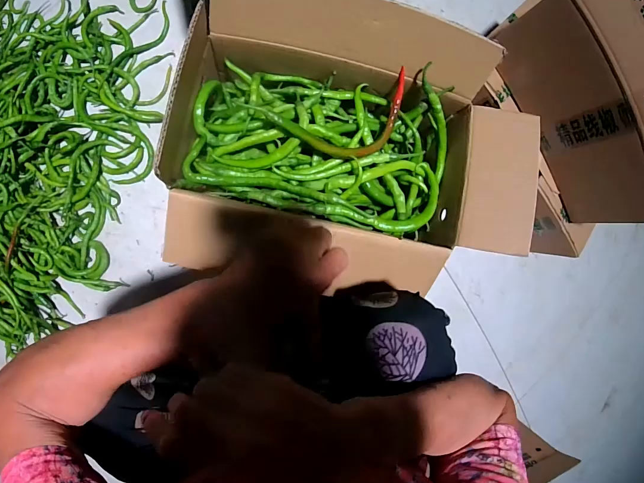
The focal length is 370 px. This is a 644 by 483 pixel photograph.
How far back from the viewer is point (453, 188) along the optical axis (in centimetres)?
46.8

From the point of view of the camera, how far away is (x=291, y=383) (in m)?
0.213

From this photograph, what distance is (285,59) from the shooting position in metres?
0.423

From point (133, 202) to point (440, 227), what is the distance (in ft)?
1.872

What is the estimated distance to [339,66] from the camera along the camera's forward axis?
421mm

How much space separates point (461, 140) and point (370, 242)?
19.6 cm

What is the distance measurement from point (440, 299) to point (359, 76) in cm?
60.6

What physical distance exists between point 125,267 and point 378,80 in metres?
0.583

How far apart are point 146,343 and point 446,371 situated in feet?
0.865

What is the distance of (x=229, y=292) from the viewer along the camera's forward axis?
280 millimetres

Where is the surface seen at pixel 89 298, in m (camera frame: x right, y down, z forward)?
(-0.476, 0.130, 0.650)

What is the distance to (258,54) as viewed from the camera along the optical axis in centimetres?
41.7

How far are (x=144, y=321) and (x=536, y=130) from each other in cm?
48.5

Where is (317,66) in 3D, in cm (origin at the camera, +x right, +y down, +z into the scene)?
(0.2, -22.0, 43.0)

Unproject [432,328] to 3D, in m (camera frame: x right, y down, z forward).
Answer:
(0.104, 0.080, 0.323)

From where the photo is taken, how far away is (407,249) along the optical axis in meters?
0.440

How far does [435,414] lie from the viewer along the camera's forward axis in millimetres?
253

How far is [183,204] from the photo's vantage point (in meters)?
0.374
